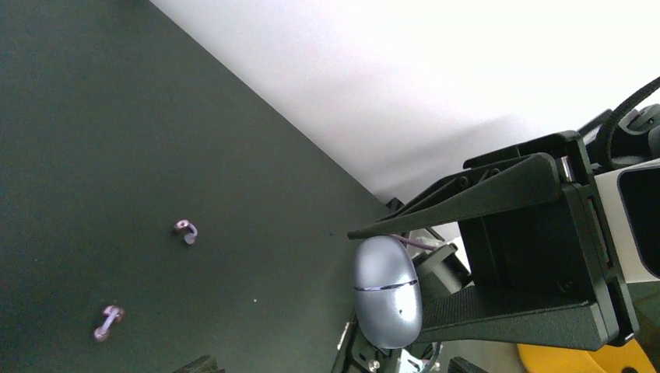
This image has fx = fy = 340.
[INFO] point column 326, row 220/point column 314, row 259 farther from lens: Point column 326, row 220.
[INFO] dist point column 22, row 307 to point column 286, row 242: 28 cm.
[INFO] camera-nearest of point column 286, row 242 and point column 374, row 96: Point column 286, row 242.
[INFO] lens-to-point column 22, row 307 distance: 26 cm.
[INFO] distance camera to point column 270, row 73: 71 cm.
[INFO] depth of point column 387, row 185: 75 cm.
